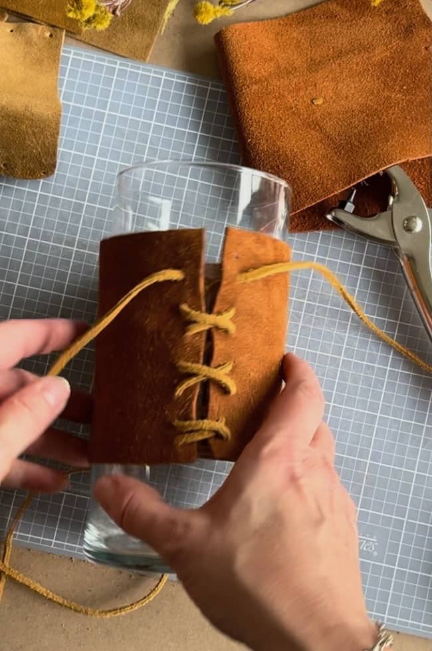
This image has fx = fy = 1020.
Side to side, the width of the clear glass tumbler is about 8.1 centimetres.
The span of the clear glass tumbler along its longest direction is 19.6 centimetres.
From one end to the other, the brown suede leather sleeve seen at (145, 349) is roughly 10.3 centimetres.
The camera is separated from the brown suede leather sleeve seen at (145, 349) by 45.5 centimetres.
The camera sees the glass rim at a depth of 47.9 centimetres.
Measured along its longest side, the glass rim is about 8.2 centimetres.
